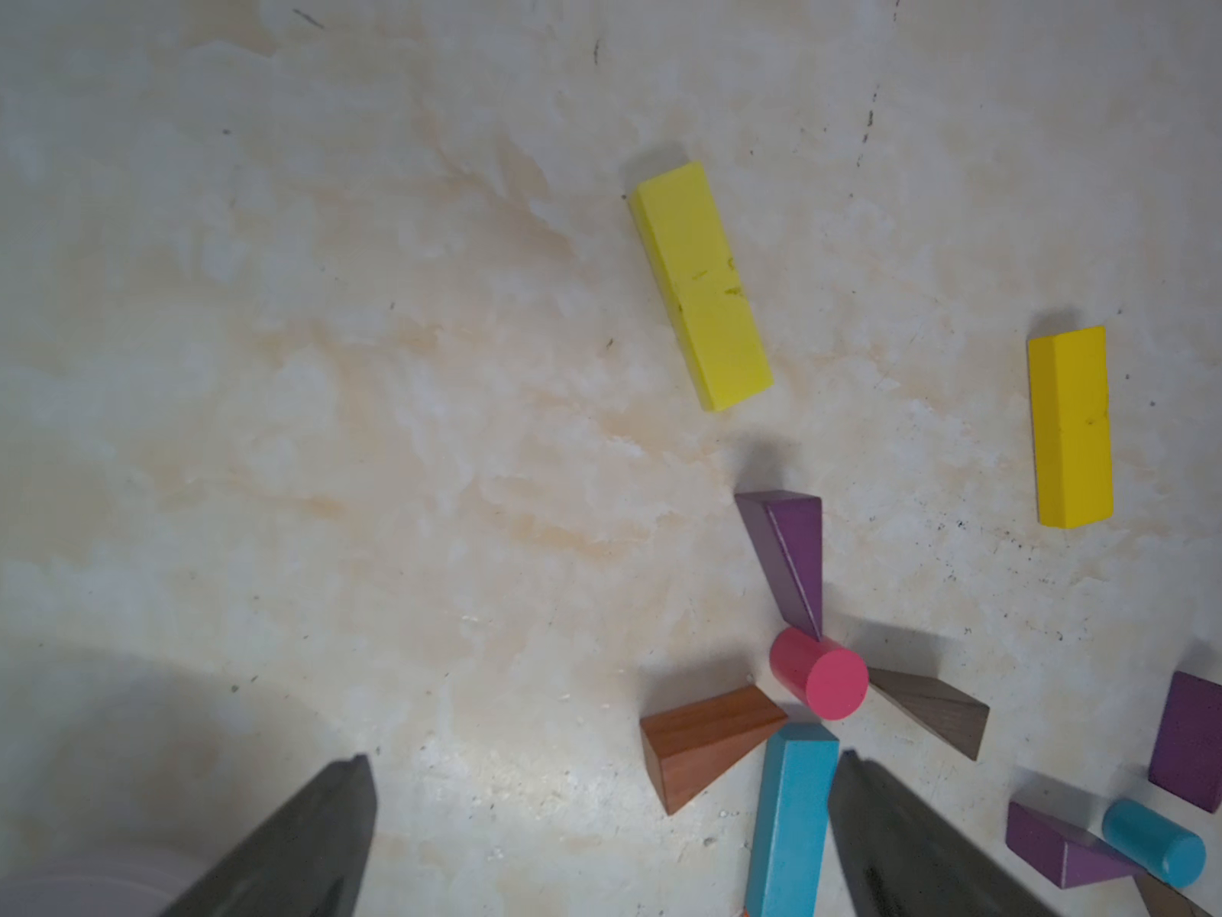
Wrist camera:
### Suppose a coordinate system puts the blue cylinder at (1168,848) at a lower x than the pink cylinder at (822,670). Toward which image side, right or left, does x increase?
Left.

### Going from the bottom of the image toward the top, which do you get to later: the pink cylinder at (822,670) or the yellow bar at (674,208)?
The yellow bar.

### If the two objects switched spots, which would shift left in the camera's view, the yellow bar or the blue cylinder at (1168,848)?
The blue cylinder.

